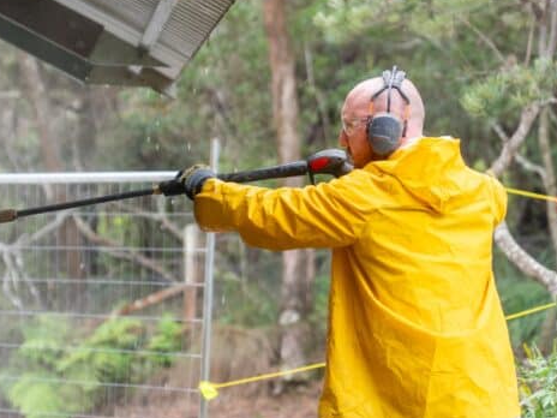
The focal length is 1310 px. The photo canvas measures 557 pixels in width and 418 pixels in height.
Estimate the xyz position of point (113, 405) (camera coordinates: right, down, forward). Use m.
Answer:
(-1.06, 1.26, 8.39)

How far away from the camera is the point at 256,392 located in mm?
15366

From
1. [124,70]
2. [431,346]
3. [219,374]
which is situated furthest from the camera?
[219,374]

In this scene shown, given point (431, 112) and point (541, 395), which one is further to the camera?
point (431, 112)

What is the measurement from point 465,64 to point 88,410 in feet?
23.4

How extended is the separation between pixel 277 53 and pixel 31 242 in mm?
6991

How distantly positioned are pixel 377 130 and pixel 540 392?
6.46ft

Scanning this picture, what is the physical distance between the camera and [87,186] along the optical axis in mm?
9404

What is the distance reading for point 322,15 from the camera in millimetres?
12560

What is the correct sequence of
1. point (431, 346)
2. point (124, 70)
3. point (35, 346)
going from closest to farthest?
point (431, 346), point (124, 70), point (35, 346)

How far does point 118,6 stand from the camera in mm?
5565

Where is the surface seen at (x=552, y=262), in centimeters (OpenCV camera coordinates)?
(331, 64, 1580)

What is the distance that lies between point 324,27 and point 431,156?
29.7 ft

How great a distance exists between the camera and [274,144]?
57.4 ft

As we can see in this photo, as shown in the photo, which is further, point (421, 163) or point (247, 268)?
point (247, 268)

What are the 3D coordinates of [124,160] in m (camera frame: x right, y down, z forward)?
(-2.27, -0.72, 19.26)

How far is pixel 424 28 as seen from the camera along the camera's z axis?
12297 millimetres

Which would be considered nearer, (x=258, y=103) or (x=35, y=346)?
(x=35, y=346)

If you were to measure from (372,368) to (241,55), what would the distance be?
14.1 meters

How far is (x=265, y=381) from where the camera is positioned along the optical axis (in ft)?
50.1

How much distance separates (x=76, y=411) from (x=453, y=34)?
5619mm

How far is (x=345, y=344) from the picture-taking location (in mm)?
3746

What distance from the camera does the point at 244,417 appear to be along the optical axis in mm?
14915
